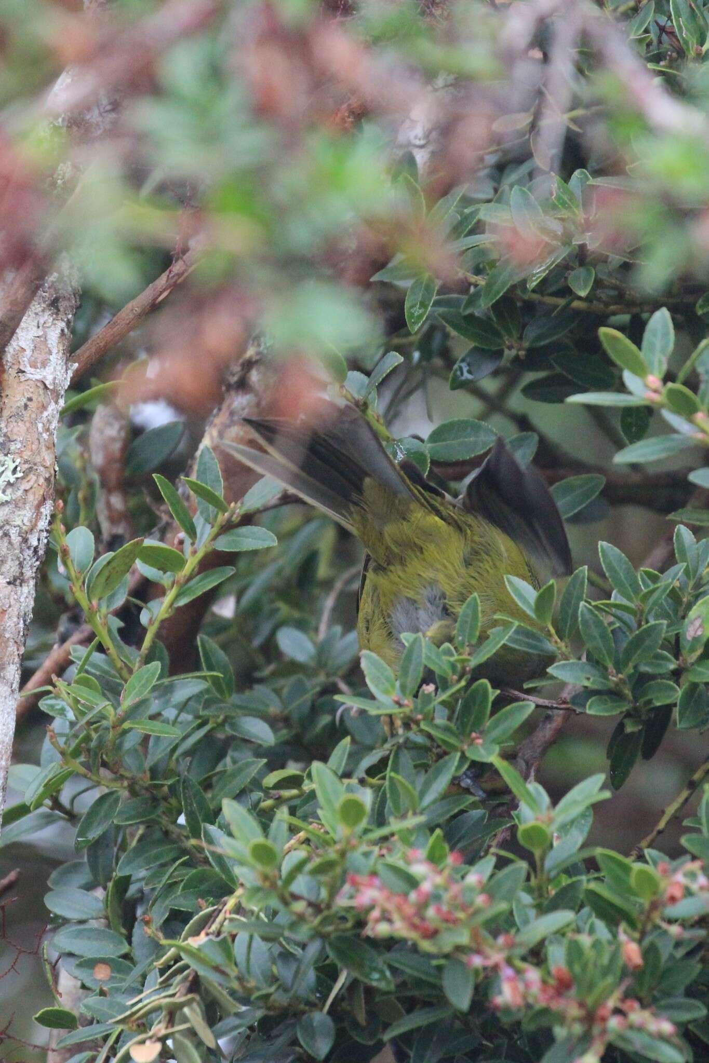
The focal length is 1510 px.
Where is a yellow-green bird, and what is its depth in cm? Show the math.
Position in the image: (421, 529)
Opposite edges: (245, 421), (539, 660)
Size in pixels = √((539 − 245)² + (660 − 421)²) = 379 px
True size ≈ 11.5 cm
Distance = focal length × true size / size in pixels = 1510 × 11.5 / 379 = 45.8 cm
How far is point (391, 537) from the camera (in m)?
0.462
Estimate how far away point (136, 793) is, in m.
0.375
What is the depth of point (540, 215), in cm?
39.4
